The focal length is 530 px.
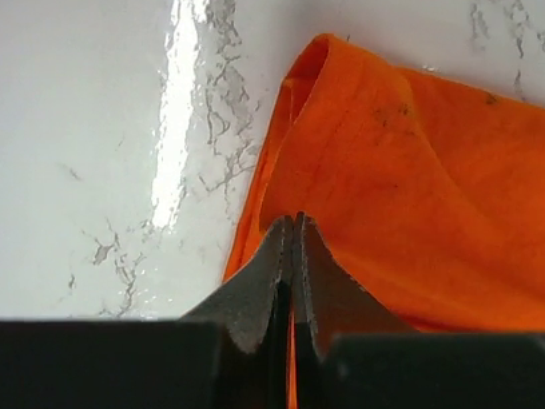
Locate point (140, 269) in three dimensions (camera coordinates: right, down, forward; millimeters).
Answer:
(-59, 29, 242)

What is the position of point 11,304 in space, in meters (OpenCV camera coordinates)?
(-0.121, 0.046, 0.253)

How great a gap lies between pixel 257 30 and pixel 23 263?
5.86 inches

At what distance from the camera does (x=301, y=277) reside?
0.100 metres

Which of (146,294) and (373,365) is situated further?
(146,294)

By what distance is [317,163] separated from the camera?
0.196m

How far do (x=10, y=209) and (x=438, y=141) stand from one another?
0.182 metres

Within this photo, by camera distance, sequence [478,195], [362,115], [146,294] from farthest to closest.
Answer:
[146,294]
[478,195]
[362,115]

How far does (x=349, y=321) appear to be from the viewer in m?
0.079

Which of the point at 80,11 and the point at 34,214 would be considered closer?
the point at 80,11

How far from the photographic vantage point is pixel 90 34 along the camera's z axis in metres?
0.193

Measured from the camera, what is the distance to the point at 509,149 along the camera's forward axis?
202 mm

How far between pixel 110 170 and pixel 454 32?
14.8 centimetres

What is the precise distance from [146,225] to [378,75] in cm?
11.8

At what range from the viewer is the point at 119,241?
0.773 ft

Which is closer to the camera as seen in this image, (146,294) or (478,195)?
(478,195)

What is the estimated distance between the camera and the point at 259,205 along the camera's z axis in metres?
0.222

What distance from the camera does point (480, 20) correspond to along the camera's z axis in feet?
0.614

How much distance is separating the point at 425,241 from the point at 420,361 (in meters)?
0.194

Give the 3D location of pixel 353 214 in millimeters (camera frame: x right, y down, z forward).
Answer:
(33, 4, 211)

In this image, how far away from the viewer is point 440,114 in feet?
0.651

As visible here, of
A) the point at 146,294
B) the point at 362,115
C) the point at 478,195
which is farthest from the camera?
the point at 146,294

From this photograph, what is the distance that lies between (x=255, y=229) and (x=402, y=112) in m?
0.080
